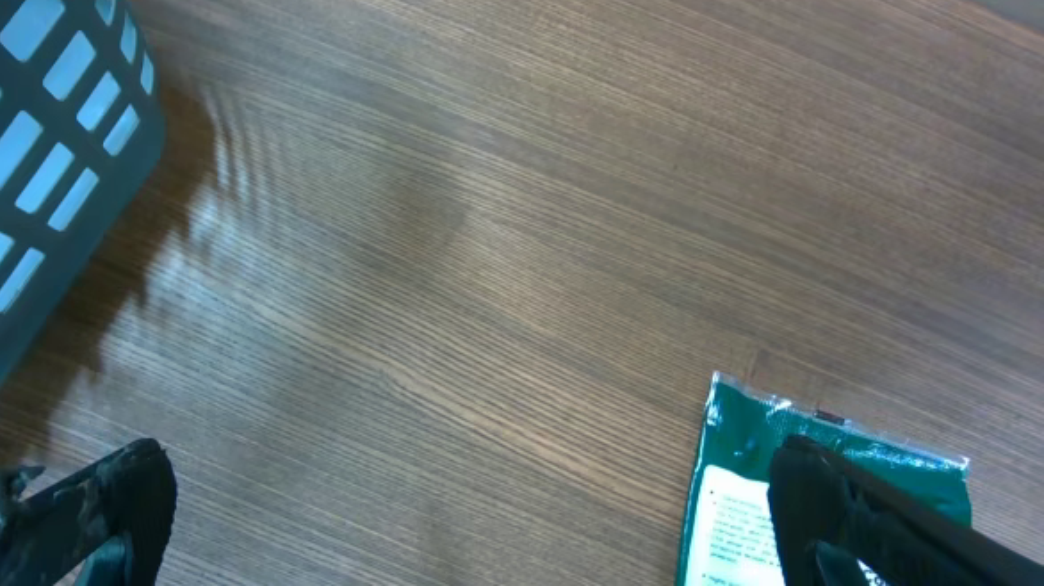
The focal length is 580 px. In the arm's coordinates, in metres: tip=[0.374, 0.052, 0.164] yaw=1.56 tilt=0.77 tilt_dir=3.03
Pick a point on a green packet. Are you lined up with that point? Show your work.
Green packet: pixel (729, 558)
Where the gripper would land if it went straight down: (432, 456)
Error right in the picture ≈ 0.132 m
Error up in the picture ≈ -0.043 m
Picture right, in the arm's axes = (cos(yaw), sin(yaw)) = (cos(1.56), sin(1.56)) = (0.011, 1.000)
Picture up, in the arm's axes = (-sin(yaw), cos(yaw)) = (-1.000, 0.011)
Move = error right * picture right + error up * picture up = 0.132 * (0.011, 1.000) + (-0.043) * (-1.000, 0.011) = (0.044, 0.132) m
Target = tip + move = (0.374, 0.052) + (0.044, 0.132) = (0.418, 0.184) m
Length of the move = sqrt(0.044^2 + 0.132^2) = 0.139 m
Lined up (within 0.02 m)? 0.139 >= 0.02, so no
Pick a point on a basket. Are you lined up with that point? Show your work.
Basket: pixel (32, 111)
Where the gripper would land if it went straight down: (432, 456)
Error right in the picture ≈ -0.136 m
Error up in the picture ≈ 0.106 m
Picture right, in the arm's axes = (cos(yaw), sin(yaw)) = (cos(1.56), sin(1.56)) = (0.011, 1.000)
Picture up, in the arm's axes = (-sin(yaw), cos(yaw)) = (-1.000, 0.011)
Move = error right * picture right + error up * picture up = -0.136 * (0.011, 1.000) + 0.106 * (-1.000, 0.011) = (-0.107, -0.135) m
Target = tip + move = (0.374, 0.052) + (-0.107, -0.135) = (0.267, -0.083) m
Length of the move = sqrt((-0.107)^2 + (-0.135)^2) = 0.172 m
Lined up (within 0.02 m)? 0.172 >= 0.02, so no
